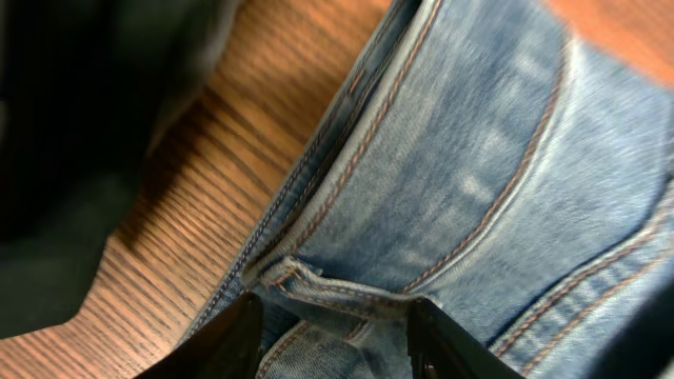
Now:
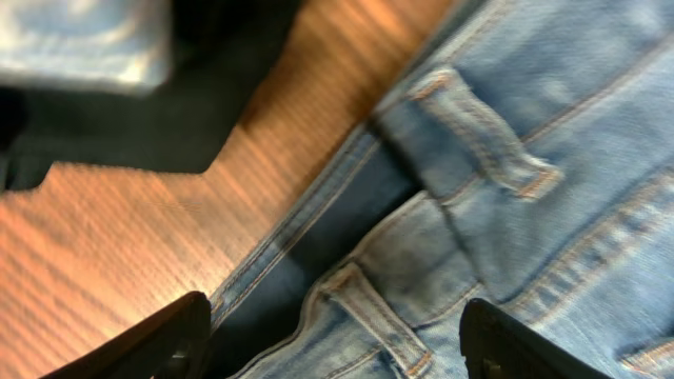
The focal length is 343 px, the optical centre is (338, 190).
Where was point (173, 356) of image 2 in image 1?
on the gripper
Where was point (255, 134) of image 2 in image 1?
[141, 254]
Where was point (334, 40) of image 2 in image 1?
[214, 152]
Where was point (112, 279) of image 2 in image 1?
out of view
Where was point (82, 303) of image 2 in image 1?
out of view
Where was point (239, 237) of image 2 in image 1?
[134, 366]
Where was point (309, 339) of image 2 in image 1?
out of view
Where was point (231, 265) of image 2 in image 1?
out of view
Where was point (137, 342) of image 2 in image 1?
on the gripper
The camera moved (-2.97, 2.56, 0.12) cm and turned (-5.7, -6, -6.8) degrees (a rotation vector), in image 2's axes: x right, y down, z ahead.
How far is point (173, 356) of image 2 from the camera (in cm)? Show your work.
Match in image 1: it moves with the camera, so can't triangulate
Depth by eye ≈ 7.7 cm
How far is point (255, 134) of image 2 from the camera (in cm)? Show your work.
Match in image 1: (141, 254)
Lens distortion: small
With the camera's turn undone = (141, 254) rotated by (5.7, 6, 6.8) degrees = (184, 197)
Shift in x = 184 − 255 = -71 px
Pixels from centre = 184 − 338 = -154 px
Depth = (focal length × move right − pixels from centre × move ahead) / shift = (343 × (-2.97) − (-154) × 0.12) / (-71) = (-1018.71 − (-18.48)) / (-71) = -1000.23 / (-71) = 14.1 cm
